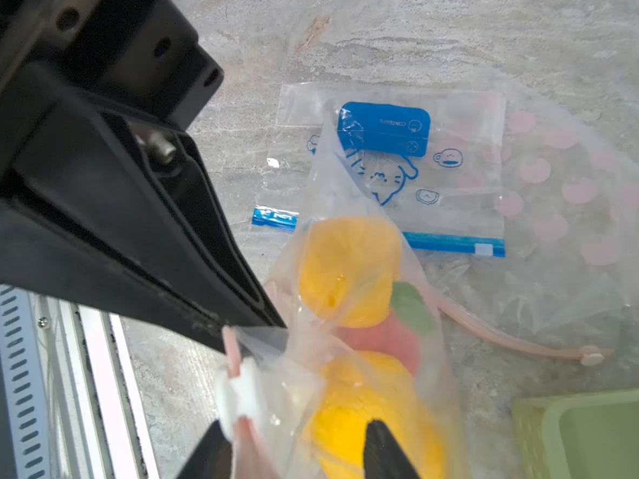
The blue zipper seen at (x=390, y=160) sits on which side of the fingers, left or right?
right
How far forward until the jaws are level with the blue zipper seen at (x=390, y=160)?
around 30.5 cm
